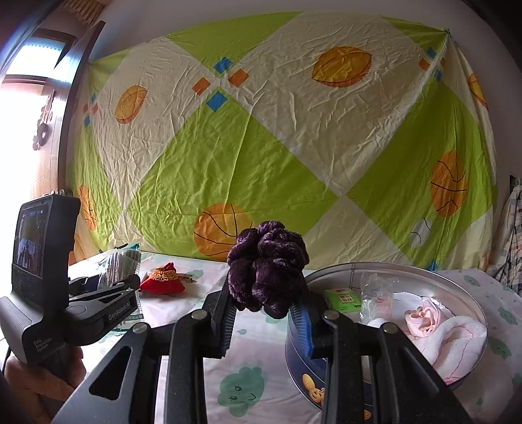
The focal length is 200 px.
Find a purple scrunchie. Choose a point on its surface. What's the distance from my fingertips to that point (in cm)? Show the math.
Where the fingertips would meet: pixel (264, 279), depth ≈ 12.9 cm
Purple scrunchie: pixel (268, 264), depth ≈ 10.1 cm
Ahead = object depth - fingertip depth = 10.1 - 12.9 = -2.8 cm
Right of the fingertips ≈ 0.1 cm
Down from the fingertips ≈ -1.6 cm
Straight-line distance = √(ahead² + right² + down²) = √((-2.8)² + 0.1² + (-1.6)²) = 3.2 cm
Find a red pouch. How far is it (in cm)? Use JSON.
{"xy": [165, 279], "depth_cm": 32.7}
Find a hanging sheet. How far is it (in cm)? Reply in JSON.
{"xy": [277, 147], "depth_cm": 37.2}
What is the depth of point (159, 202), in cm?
45.0
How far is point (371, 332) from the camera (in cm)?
6.6
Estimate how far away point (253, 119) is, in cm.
36.8
